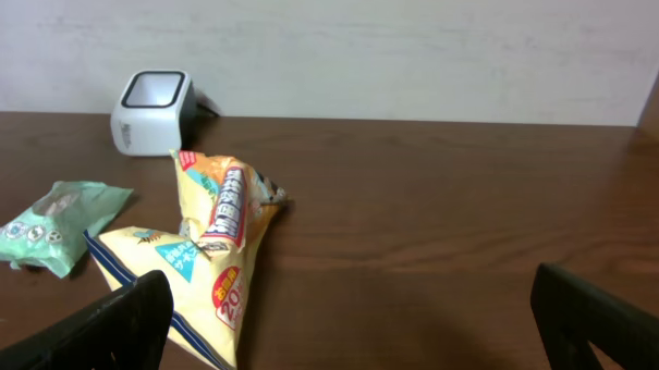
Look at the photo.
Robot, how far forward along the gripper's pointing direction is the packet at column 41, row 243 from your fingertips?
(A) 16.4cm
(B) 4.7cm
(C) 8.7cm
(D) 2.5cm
A
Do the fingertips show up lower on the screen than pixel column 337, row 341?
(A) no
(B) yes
A
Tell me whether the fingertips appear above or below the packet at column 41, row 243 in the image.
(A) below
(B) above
A
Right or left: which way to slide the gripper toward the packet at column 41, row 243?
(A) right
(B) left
B
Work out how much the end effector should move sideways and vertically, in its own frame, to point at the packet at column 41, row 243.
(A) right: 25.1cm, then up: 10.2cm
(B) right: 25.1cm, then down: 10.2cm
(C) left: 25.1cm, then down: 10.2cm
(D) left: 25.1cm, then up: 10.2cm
C
